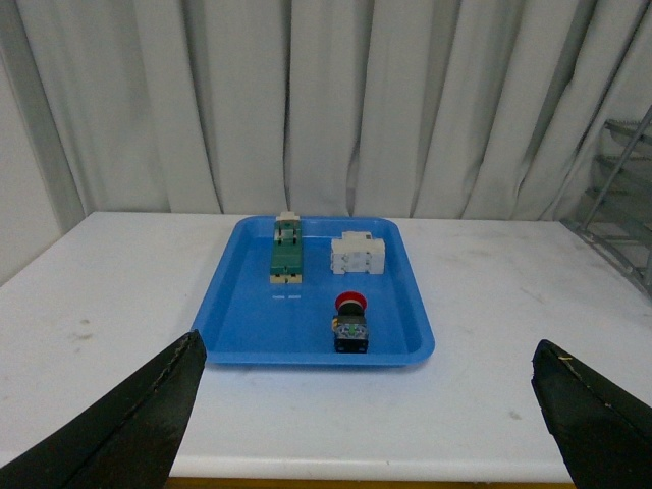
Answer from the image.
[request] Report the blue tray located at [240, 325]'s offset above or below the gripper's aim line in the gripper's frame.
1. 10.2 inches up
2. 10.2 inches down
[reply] 2
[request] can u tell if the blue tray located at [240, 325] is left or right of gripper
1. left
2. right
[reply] 1
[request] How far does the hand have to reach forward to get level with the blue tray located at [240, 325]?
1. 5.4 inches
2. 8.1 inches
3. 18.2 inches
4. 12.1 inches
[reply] 4
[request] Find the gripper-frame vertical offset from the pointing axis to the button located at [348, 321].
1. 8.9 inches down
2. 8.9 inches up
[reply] 1
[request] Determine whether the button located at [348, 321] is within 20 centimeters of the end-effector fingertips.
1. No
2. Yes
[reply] 1
